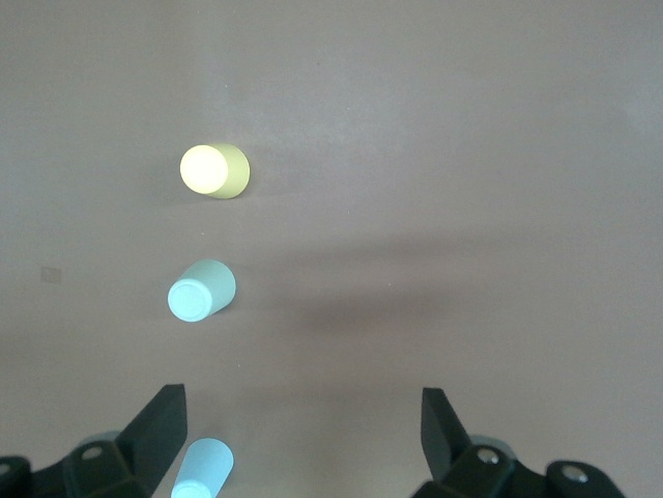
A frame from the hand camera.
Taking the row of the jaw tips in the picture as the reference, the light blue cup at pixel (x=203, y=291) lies above it.
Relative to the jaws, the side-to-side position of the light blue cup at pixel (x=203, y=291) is 14.7 centimeters left.
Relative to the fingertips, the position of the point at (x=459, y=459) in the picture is lower.
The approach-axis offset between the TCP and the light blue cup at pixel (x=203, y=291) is 33.1 centimeters.
